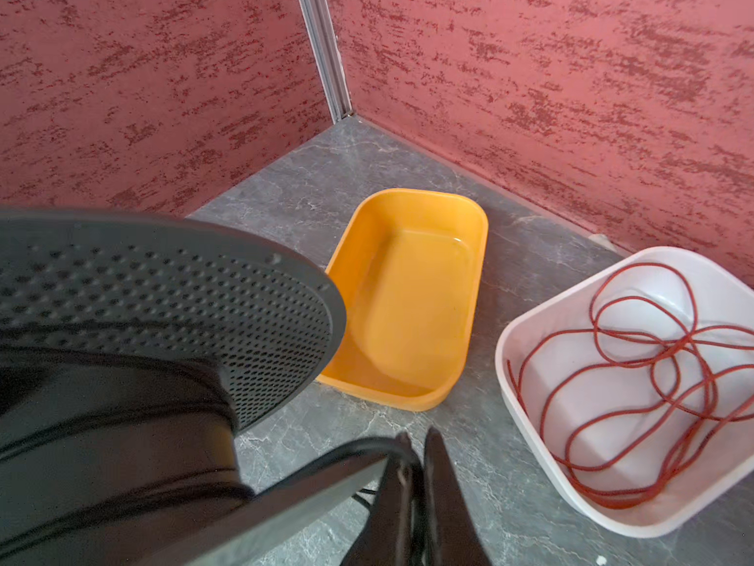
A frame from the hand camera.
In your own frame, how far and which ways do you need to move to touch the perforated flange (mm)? left by 70, up by 44 and forward by 13
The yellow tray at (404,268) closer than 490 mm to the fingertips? Yes
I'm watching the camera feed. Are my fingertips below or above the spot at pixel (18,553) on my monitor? Above
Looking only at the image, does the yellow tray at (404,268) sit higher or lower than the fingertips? Higher
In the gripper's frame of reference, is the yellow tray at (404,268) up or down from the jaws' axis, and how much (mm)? down by 113
